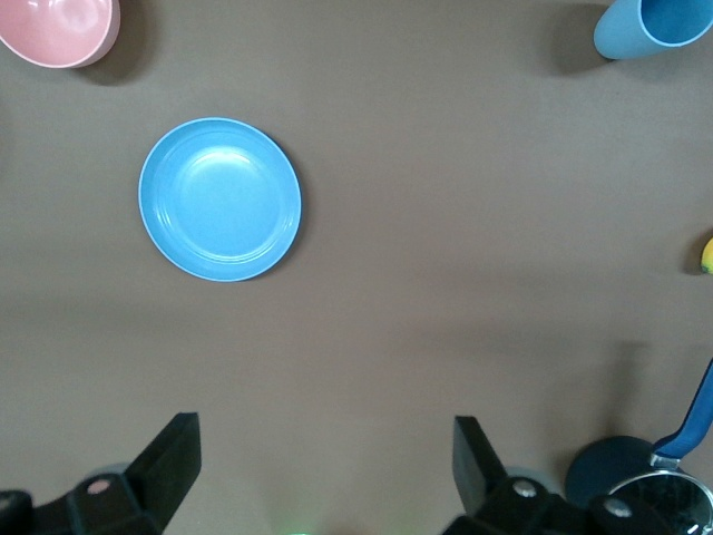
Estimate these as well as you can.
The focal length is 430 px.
If the pink bowl seen at (56,33) were pushed to the right in the image, would it end up nearer the photo's centre?
A) yes
B) no

A)

Suppose I mirror this picture across its vertical axis. Would the blue plate seen at (218,188) then appear on the left or right?
A) left
B) right

B)

Does dragging the blue plate seen at (218,188) rightward take it away from the middle of the image?
A) no
B) yes

A)

